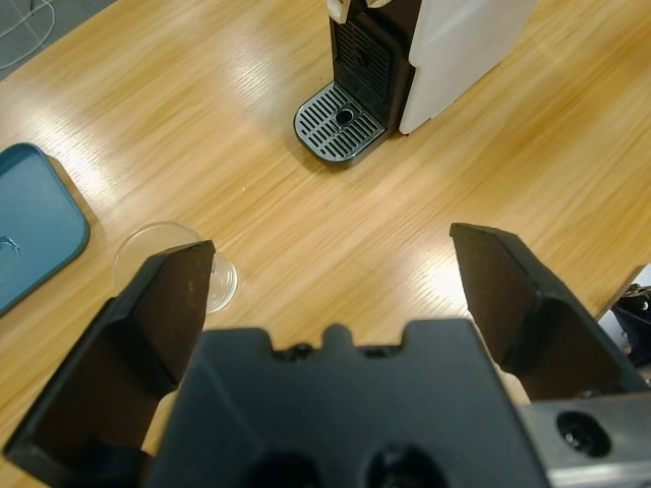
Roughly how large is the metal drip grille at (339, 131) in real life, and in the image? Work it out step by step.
Actual span ~ 8.1 cm
Endpoints: (309, 101), (360, 152)
Apparent span = sqrt((360 - 309)**2 + (152 - 101)**2) = 72 px
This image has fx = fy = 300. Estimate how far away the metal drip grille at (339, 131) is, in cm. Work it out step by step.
Depth = focal length * actual span / apparent span = 300 * 8.1 / 72 = 33.8 cm
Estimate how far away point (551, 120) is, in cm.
34.9
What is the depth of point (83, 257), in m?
0.320
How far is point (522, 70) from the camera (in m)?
0.365
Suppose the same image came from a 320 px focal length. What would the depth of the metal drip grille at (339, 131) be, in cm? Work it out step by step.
Depth = focal length * actual span / apparent span = 320 * 8.1 / 72 = 36.0 cm
